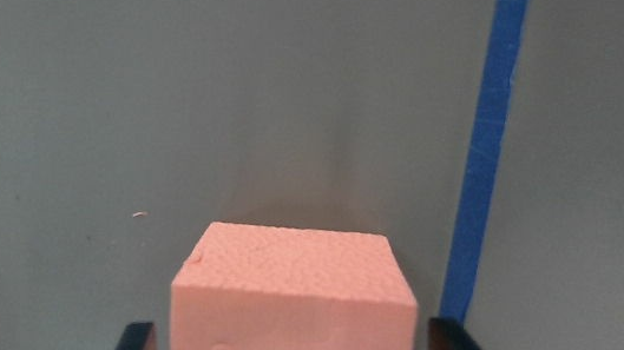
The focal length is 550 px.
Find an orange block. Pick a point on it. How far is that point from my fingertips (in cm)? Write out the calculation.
Where the fingertips would meet: at (289, 341), depth: about 16.0 cm
Orange block: at (291, 319), depth: about 12.5 cm
Forward = object depth - fingertip depth = 12.5 - 16.0 = -3.5 cm
Right of the fingertips: about -0.2 cm
Down from the fingertips: about -1.8 cm
Distance = sqrt(forward^2 + right^2 + down^2) = sqrt((-3.5)^2 + (-0.2)^2 + (-1.8)^2) = 3.9 cm
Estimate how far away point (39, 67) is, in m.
0.19
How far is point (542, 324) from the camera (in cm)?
18.2
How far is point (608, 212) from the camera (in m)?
0.18
